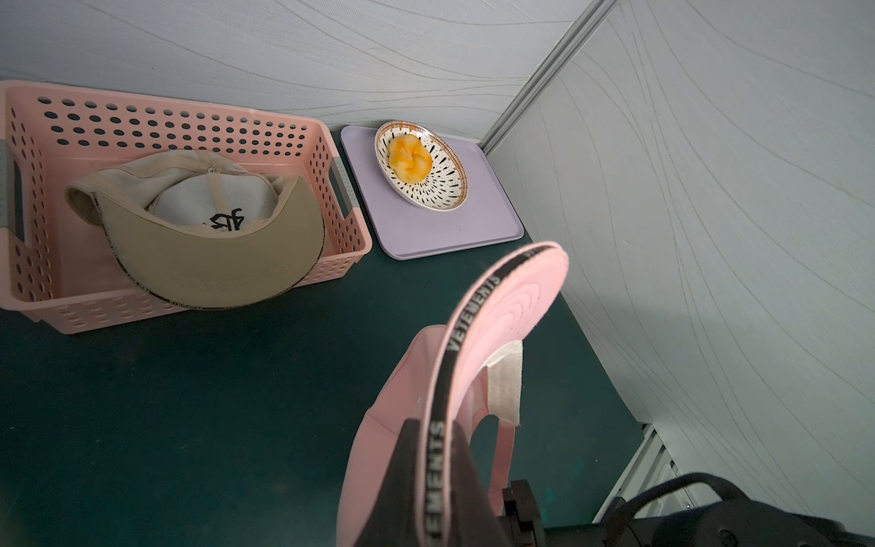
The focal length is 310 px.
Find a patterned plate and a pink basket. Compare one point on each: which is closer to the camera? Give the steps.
Patterned plate: at (442, 192), depth ≈ 61.8 cm
Pink basket: at (74, 130), depth ≈ 31.4 cm
Depths: 31.4 < 61.8
Answer: pink basket
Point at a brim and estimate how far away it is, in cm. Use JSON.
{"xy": [198, 272], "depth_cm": 26.6}
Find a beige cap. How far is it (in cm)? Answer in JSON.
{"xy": [241, 242], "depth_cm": 30.5}
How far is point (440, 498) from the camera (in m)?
0.065
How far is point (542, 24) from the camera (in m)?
0.598
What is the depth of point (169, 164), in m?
0.354
